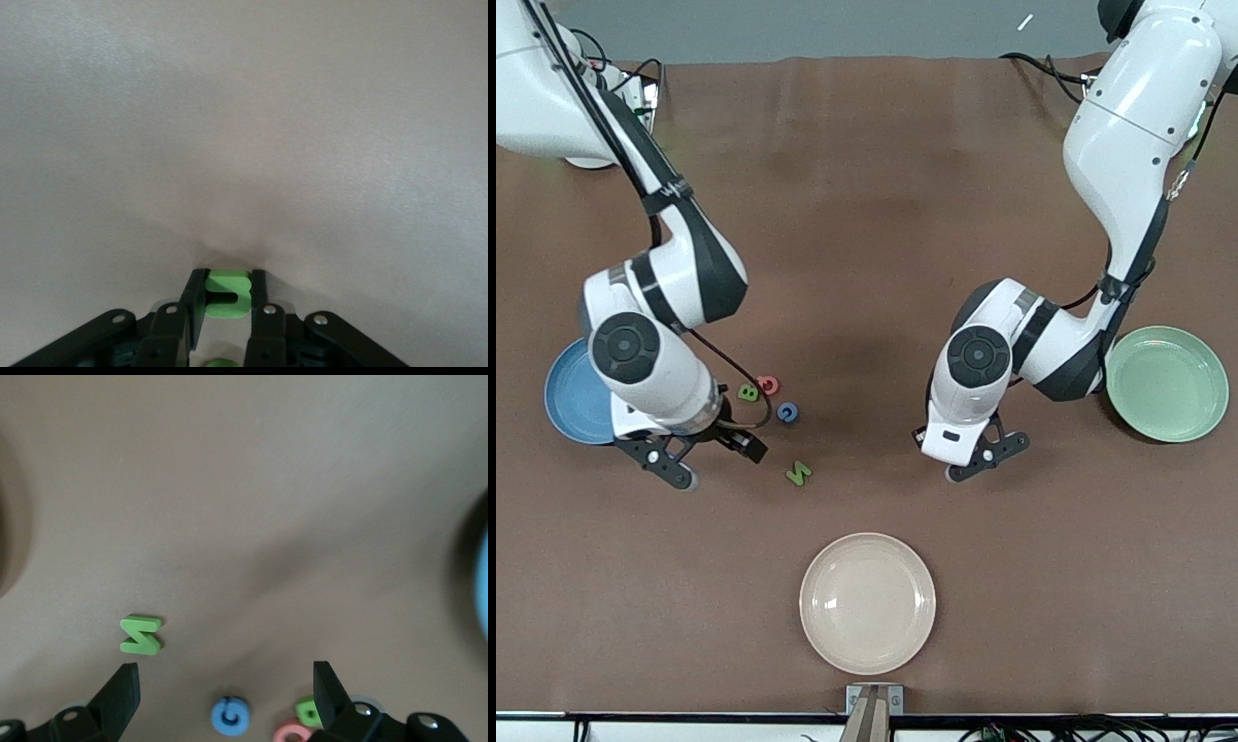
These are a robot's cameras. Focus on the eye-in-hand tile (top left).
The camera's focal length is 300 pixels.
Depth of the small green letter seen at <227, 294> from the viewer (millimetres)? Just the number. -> 152
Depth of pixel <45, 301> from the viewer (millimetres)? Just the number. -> 159
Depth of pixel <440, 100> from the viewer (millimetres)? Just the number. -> 139
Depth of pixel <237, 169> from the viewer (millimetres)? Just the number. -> 146
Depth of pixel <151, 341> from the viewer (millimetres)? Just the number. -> 91
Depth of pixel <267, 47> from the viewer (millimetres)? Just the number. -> 137
